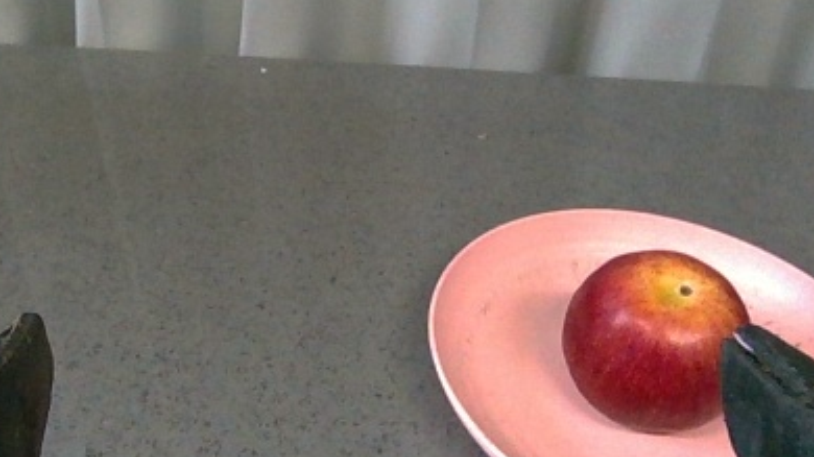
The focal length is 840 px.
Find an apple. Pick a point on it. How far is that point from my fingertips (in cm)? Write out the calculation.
Where the fingertips would meet: at (373, 350), depth: about 10.2 cm
Apple: at (648, 320), depth: about 35.4 cm
Ahead = object depth - fingertip depth = 35.4 - 10.2 = 25.2 cm
Right of the fingertips: about 13.9 cm
Down from the fingertips: about 4.1 cm
Distance = sqrt(ahead^2 + right^2 + down^2) = sqrt(25.2^2 + 13.9^2 + 4.1^2) = 29.1 cm
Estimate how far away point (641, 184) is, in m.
0.572
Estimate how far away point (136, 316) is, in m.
0.459
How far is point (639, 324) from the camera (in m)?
0.354
